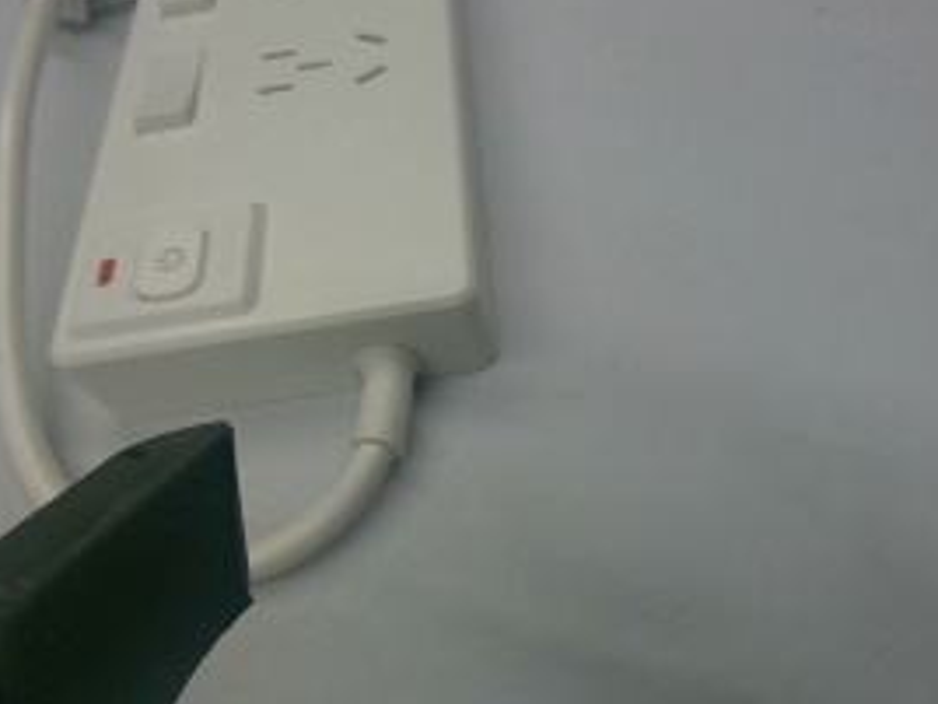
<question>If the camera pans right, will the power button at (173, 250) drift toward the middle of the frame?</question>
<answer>no</answer>
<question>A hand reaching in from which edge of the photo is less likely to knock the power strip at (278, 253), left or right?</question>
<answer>right</answer>
